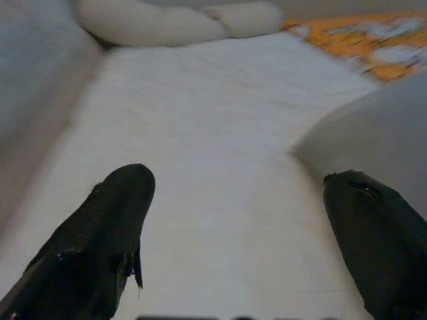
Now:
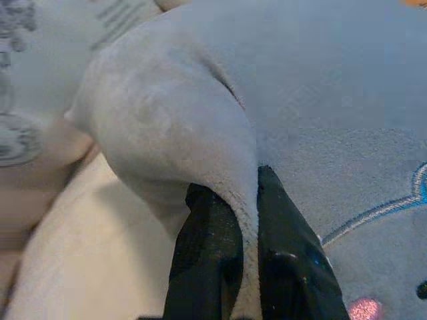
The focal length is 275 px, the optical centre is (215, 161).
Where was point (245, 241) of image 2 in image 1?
moved
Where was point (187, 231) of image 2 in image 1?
on the gripper
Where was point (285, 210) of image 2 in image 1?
on the gripper
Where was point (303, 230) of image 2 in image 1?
on the gripper
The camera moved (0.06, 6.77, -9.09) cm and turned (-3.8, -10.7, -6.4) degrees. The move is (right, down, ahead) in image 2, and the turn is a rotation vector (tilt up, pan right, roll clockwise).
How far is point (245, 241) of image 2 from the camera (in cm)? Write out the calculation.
Match in image 1: it moved, so can't triangulate
Depth by eye ≈ 6.5 cm
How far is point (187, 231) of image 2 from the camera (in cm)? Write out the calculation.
Match in image 1: it moves with the camera, so can't triangulate
Depth by eye ≈ 6.4 cm
